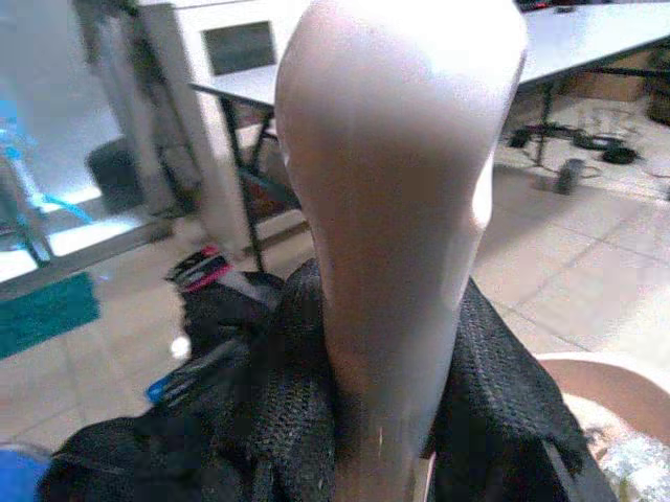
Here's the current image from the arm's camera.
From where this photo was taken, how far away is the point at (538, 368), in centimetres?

6cm

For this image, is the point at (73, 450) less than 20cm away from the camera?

No

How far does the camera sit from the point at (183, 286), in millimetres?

907mm

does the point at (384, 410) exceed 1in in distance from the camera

Yes

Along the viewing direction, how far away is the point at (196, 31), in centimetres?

120cm

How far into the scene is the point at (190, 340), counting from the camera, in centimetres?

89cm

